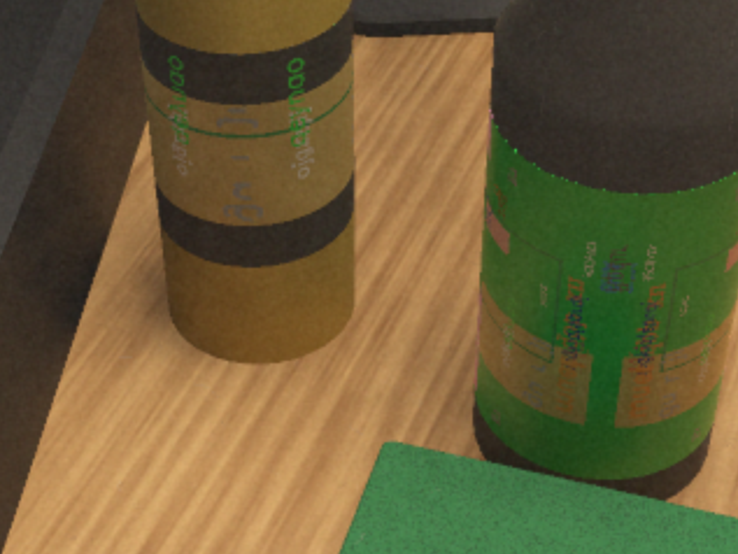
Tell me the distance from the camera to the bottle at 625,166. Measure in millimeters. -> 392
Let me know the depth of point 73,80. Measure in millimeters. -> 504
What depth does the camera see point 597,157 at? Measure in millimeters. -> 393
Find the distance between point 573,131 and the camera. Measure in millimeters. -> 391
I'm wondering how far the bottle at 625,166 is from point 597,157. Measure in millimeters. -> 7
